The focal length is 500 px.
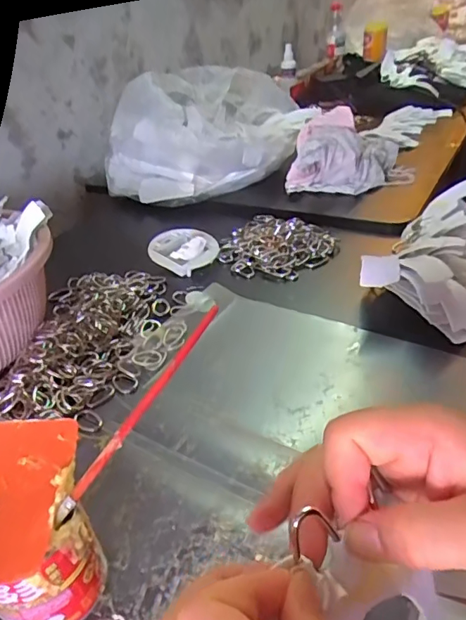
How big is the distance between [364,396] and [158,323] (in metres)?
0.229

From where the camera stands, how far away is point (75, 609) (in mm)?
287

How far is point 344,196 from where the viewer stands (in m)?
0.763

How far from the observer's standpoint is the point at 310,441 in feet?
1.265

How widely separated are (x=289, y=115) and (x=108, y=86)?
1.157ft

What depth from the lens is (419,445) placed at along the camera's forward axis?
0.617 feet

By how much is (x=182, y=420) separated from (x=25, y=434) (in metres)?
0.136

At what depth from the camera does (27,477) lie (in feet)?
0.970

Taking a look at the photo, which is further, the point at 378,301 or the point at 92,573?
the point at 378,301

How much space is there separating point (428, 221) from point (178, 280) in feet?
0.996

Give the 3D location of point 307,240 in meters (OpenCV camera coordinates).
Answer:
(0.095, -0.088, 0.632)

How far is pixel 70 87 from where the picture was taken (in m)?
0.900

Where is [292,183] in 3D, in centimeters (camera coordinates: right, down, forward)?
(9.0, -19.2, 75.3)

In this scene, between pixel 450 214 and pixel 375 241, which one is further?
pixel 375 241

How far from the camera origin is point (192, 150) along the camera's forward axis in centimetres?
73.1

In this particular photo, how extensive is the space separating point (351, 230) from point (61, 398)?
1.447 feet

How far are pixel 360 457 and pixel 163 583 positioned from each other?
18.6 cm

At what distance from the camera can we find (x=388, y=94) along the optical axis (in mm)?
1155

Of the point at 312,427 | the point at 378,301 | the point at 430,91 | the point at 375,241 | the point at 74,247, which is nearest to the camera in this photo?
the point at 312,427

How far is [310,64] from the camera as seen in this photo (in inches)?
75.02

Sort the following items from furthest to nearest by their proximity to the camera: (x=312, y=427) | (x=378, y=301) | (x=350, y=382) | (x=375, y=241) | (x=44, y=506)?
(x=375, y=241), (x=378, y=301), (x=350, y=382), (x=312, y=427), (x=44, y=506)

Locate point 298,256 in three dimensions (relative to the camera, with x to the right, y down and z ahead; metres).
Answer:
(0.081, -0.066, 0.614)

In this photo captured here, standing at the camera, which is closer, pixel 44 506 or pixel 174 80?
pixel 44 506
